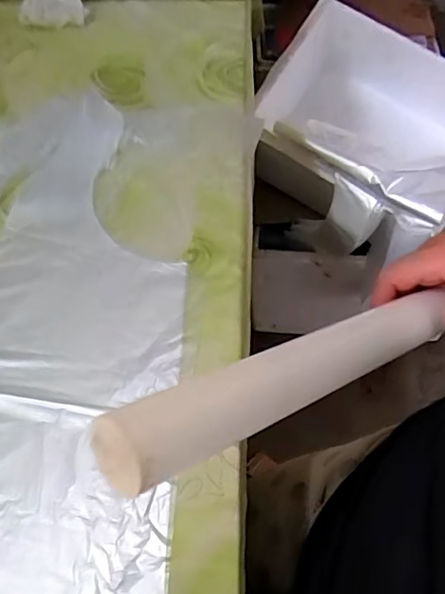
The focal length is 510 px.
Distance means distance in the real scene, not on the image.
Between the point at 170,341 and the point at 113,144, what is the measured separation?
0.759 feet

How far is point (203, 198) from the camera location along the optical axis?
531 mm

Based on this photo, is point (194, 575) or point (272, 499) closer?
point (194, 575)

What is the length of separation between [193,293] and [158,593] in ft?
0.803

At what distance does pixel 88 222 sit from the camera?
1.679 ft

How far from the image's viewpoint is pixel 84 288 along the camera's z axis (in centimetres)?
47.5

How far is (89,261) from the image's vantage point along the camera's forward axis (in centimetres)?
49.2

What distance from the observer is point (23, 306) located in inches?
18.35

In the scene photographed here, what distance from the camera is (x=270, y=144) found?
874 millimetres

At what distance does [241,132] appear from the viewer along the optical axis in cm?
58.4

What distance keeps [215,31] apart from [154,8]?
82mm

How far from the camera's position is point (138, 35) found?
0.683m

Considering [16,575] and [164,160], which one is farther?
[164,160]

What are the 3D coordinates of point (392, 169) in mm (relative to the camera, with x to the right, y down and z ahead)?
(270, -196, 828)

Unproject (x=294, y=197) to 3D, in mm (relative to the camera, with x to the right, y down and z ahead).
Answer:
(136, -177, 978)

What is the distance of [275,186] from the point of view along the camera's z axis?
3.233 ft

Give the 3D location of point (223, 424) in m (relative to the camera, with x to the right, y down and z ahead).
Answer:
(0.001, 0.063, 0.247)

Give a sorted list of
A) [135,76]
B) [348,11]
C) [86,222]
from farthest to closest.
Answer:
[348,11]
[135,76]
[86,222]

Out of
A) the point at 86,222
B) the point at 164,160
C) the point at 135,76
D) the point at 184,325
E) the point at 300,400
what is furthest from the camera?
the point at 135,76

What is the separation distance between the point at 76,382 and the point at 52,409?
0.093 ft

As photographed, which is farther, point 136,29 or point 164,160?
point 136,29

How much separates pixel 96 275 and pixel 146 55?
0.320 metres

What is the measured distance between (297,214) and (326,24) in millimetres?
301
